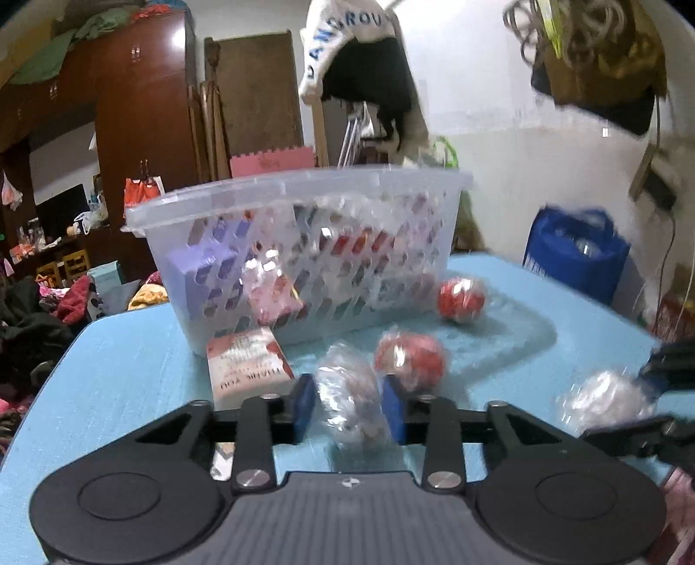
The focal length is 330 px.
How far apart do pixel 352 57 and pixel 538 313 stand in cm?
123.8

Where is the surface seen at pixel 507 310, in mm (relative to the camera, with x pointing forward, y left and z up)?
(289, -155, -1)

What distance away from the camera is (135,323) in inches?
12.24

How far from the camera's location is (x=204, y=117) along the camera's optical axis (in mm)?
2071

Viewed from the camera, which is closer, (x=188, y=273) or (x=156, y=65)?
(x=188, y=273)

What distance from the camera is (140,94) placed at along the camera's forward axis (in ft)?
5.13

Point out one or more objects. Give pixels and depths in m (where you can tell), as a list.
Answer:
- clear slotted basket [304,257]
- wardrobe [143,109]: 1.630 m
- blue table [130,374]: 0.228 m
- blue bag [574,252]: 0.539 m

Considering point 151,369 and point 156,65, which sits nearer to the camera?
point 151,369

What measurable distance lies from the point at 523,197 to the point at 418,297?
734mm

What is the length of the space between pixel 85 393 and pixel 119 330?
0.374ft

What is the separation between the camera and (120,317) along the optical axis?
324mm

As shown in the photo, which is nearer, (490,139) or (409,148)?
(490,139)

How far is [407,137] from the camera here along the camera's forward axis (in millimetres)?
1297

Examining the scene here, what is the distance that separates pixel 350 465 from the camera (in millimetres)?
143

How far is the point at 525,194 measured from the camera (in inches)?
30.57

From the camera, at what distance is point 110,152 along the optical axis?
167.1 centimetres

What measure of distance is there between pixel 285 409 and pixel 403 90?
56.11 inches

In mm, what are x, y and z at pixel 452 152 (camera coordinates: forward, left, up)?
(1028, -375, 566)
